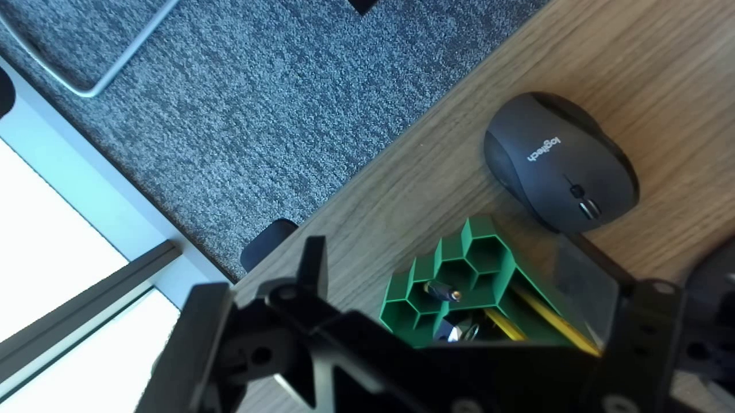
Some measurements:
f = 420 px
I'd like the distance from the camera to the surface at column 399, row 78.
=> about 99.4 centimetres
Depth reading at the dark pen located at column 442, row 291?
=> about 26.2 centimetres
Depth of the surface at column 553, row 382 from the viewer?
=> about 8.5 centimetres
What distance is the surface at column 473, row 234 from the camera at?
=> about 27.5 centimetres
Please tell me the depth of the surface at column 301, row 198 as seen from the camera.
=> about 112.1 centimetres
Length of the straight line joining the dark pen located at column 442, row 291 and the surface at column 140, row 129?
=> about 114.2 centimetres
